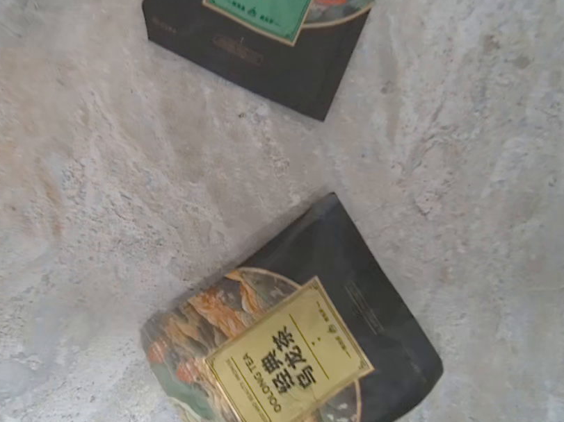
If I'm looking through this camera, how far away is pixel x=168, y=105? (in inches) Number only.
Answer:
6.8
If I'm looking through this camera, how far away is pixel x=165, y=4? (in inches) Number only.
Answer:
6.7
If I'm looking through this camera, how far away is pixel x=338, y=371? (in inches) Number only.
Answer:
7.0
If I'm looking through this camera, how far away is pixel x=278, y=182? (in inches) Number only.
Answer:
7.1
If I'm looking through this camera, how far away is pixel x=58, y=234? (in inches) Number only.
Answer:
6.5
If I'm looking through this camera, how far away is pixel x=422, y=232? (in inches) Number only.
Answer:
7.4
